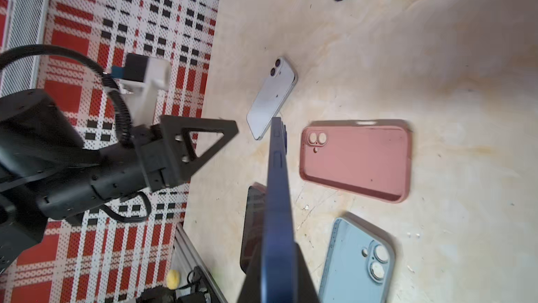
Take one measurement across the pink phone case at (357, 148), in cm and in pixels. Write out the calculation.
Physical size ~ 8.0 cm
Opposite edges: (350, 191), (362, 122)
Apparent size = sqrt((362 - 350)**2 + (191 - 122)**2) = 70 px
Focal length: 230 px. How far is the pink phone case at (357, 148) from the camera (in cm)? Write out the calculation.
Distance from the camera = focal length * physical size / apparent size = 230 * 8.0 / 70 = 26.3 cm
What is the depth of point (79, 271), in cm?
63.3
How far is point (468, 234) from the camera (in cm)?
19.2
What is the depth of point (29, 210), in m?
0.226
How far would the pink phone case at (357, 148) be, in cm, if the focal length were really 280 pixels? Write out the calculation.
Distance from the camera = focal length * physical size / apparent size = 280 * 8.0 / 70 = 32.0 cm
